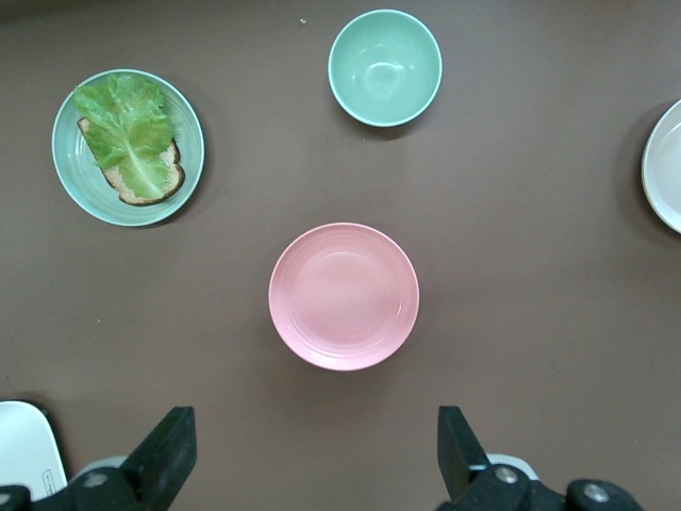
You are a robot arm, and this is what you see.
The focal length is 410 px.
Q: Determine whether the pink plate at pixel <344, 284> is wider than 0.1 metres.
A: Yes
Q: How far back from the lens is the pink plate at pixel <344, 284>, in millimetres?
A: The pink plate at pixel <344, 284> sits about 566 millimetres away.
